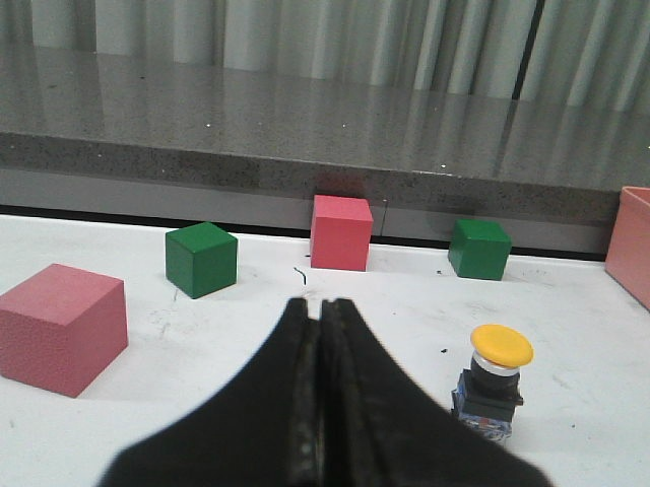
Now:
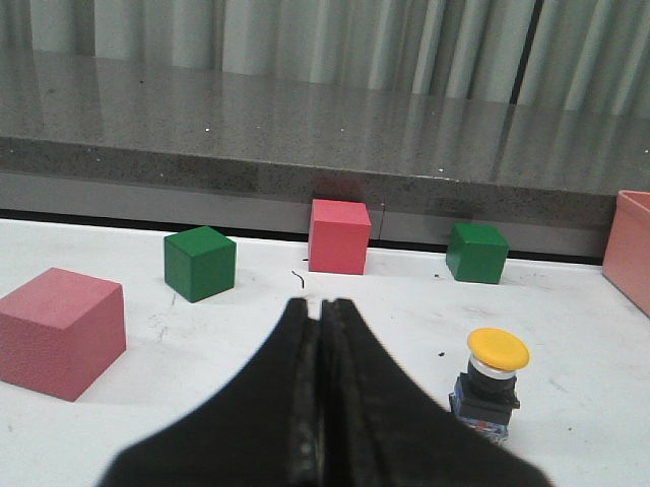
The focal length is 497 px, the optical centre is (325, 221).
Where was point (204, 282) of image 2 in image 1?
[206, 278]
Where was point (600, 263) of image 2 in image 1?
[603, 259]
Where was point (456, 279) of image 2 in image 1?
[459, 275]
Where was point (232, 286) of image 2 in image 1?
[233, 282]
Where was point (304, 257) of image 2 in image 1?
[306, 253]
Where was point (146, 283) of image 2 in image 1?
[148, 279]
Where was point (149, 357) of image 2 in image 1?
[151, 353]
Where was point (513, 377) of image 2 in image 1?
[516, 374]
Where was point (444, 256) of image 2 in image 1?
[446, 252]
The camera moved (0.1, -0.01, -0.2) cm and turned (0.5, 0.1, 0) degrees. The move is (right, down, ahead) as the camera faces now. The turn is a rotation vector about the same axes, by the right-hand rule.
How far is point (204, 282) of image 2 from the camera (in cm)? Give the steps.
In image 1: (206, 278)
Lens distortion: small
With the camera's turn undone = (206, 278) rotated by (-0.5, -0.1, 0) degrees = (205, 282)
Parallax in x = 205 - 204 = 1 px, too small to triangulate
Depth ≈ 45.5 cm
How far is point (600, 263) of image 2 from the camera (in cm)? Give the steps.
In image 1: (603, 259)
Lens distortion: small
With the camera's turn undone = (603, 259) rotated by (-0.5, -0.1, 0) degrees = (602, 263)
Parallax in x = 602 - 600 = 2 px, too small to triangulate
Depth ≈ 62.1 cm
